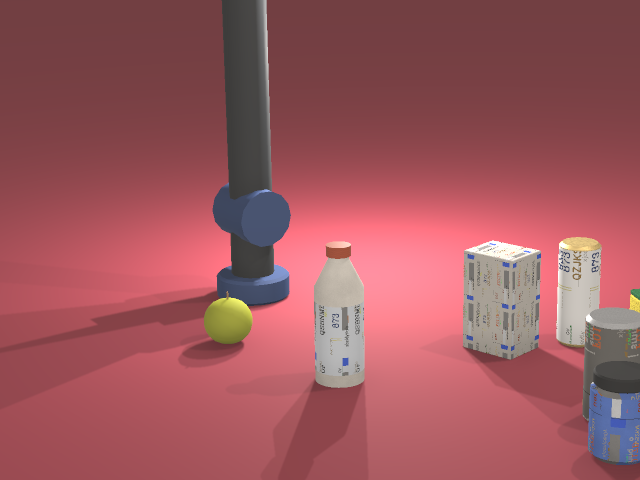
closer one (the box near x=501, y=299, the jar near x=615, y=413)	jar
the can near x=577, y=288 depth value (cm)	187
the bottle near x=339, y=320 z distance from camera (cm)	175
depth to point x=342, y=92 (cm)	373
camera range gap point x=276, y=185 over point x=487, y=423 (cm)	111
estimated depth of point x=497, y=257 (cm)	183
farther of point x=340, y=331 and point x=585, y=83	point x=585, y=83
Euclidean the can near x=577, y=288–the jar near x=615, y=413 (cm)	36
